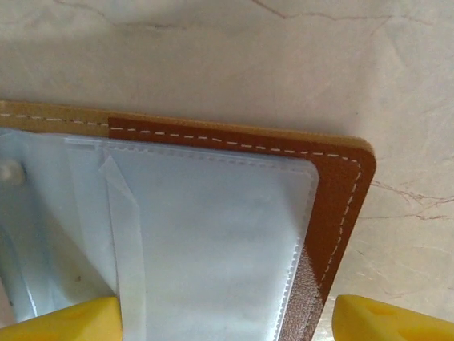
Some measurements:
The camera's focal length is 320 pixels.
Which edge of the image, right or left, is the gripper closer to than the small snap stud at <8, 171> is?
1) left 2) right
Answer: 2
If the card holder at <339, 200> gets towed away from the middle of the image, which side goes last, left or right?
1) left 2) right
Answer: 1
